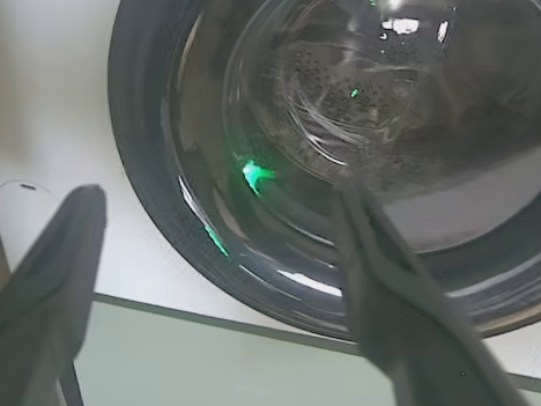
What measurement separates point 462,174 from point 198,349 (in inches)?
16.73

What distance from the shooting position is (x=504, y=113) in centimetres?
48.3

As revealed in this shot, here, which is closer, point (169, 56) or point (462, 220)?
point (169, 56)

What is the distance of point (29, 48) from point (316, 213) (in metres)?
0.327

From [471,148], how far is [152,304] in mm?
420

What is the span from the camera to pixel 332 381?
748 mm

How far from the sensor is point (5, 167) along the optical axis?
640 mm

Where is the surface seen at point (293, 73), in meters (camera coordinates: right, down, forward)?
(0.019, -0.118, 0.507)

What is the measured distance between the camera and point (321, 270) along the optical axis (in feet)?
1.913

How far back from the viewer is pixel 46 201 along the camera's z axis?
65.6cm

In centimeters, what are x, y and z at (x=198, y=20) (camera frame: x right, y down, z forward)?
(-6.1, -15.3, 46.0)

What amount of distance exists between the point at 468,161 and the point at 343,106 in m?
0.120

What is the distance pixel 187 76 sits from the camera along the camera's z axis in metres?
0.494

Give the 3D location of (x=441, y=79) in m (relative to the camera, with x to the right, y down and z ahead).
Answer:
(0.142, -0.105, 0.480)

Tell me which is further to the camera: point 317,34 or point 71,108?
point 71,108

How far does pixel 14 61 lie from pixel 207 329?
0.400 m

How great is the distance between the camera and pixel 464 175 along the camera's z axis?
1.733 feet

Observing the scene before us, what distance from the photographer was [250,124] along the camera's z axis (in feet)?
1.760

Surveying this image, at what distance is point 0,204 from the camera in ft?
2.229

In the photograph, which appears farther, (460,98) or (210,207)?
(210,207)

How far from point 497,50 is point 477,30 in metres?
0.023
